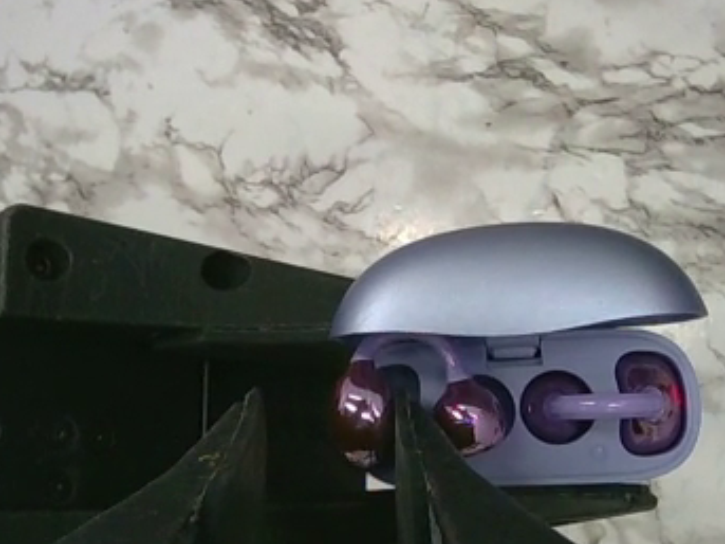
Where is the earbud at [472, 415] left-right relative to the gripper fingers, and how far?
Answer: Right: 2.5cm.
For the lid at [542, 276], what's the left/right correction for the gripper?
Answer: Right: 3.4cm.
